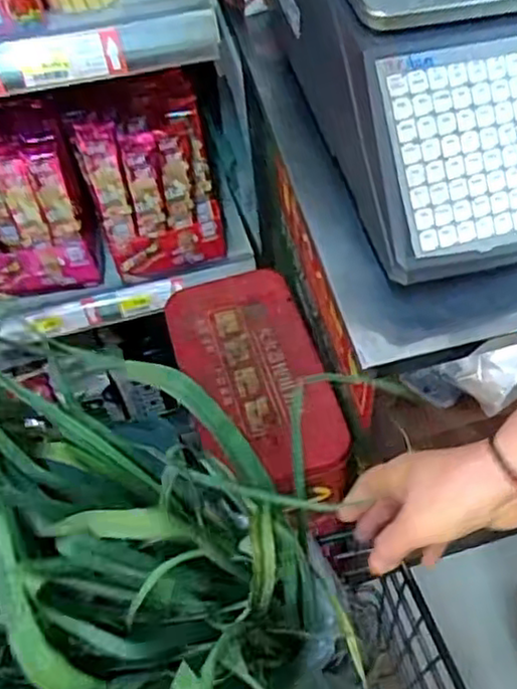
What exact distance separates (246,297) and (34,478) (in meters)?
0.51

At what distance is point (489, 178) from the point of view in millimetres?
553

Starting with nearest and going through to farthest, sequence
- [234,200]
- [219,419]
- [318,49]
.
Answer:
[219,419]
[318,49]
[234,200]

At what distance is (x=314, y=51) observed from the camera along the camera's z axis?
0.77 meters

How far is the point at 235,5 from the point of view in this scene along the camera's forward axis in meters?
0.83

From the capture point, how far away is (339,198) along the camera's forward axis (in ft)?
2.12

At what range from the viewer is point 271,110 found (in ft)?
2.48

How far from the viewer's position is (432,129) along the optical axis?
54.4 cm

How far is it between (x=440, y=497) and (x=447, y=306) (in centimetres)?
23.5

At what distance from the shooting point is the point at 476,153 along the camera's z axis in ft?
1.81

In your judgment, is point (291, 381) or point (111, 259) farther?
point (111, 259)

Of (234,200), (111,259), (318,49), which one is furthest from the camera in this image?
(234,200)

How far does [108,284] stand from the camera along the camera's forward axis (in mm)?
986

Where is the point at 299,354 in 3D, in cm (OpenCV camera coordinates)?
(5.5, 1.5, 86.9)

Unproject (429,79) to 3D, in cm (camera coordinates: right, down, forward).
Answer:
(13.6, -20.3, 54.1)

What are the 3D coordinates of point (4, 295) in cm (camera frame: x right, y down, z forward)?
(-32.4, -5.9, 96.8)

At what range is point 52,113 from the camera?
2.809 feet

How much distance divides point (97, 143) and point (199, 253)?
211 mm

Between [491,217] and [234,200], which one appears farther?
[234,200]

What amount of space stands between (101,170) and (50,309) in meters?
0.23

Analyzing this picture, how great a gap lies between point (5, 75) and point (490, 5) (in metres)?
0.44

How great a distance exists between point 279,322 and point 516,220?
393 mm

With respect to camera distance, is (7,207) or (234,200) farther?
(234,200)
